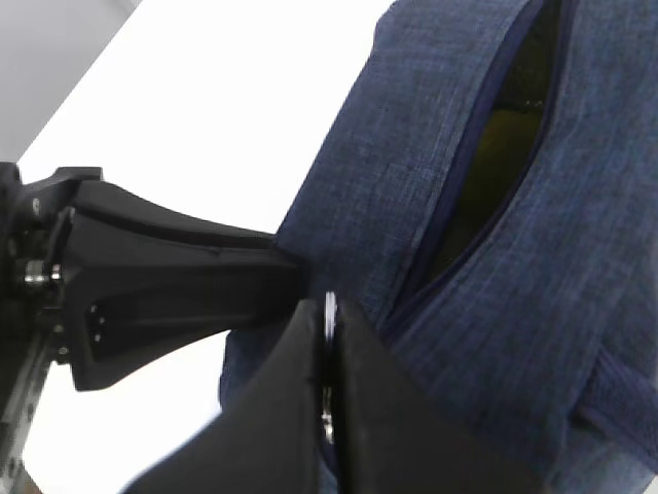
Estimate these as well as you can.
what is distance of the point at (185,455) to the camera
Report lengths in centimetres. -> I'd estimate 6.3 centimetres.
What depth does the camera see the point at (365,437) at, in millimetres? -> I'd estimate 67 millimetres.
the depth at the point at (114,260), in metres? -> About 0.170 metres from the camera.
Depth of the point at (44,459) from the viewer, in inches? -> I'd say 16.5 inches.
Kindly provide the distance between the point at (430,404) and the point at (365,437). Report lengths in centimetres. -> Best guess: 1.4 centimetres.
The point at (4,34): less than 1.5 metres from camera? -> yep
